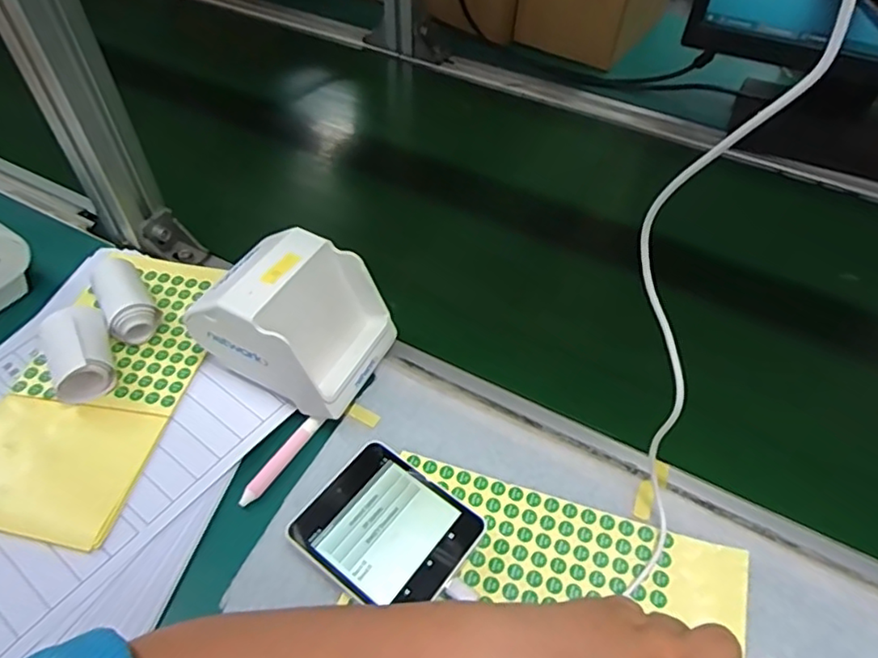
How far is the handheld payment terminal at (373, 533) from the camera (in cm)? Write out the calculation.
Edge pixels: (320, 491), (445, 586)
Physical span ≈ 9.7 cm
Span in pixels = √((445 − 320)² + (586 − 491)²) = 157 px
Focal length ≈ 600 px
Depth = focal length × physical span ÷ span in pixels = 600 × 9.7 ÷ 157 = 37.1 cm
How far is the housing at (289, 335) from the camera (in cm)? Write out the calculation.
Edge pixels: (228, 270), (374, 371)
Physical span ≈ 12.6 cm
Span in pixels = √((374 − 228)² + (371 − 270)²) = 178 px
Depth = focal length × physical span ÷ span in pixels = 600 × 12.6 ÷ 178 = 42.5 cm
